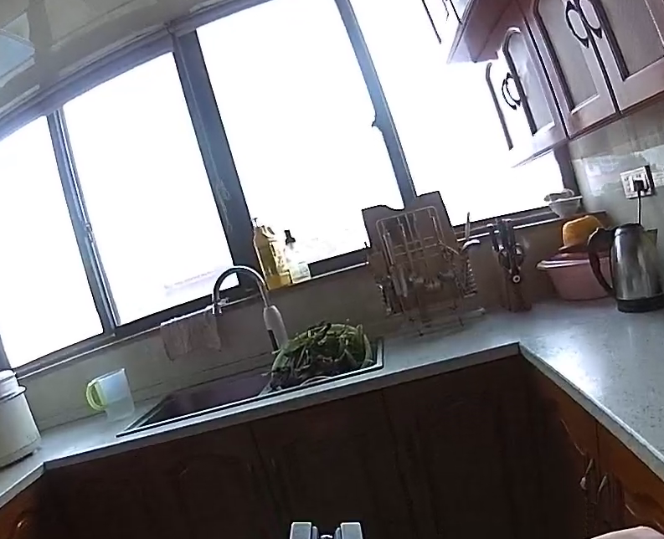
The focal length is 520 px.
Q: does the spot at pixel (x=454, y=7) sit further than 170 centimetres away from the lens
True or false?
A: false
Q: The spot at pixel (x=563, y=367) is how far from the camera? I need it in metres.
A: 0.912
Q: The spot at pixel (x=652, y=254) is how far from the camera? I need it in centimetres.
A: 115.8
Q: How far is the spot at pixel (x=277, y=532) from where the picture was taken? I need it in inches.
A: 50.2
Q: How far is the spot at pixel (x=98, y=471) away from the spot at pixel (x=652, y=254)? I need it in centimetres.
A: 165.1
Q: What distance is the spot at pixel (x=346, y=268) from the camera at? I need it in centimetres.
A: 194.1
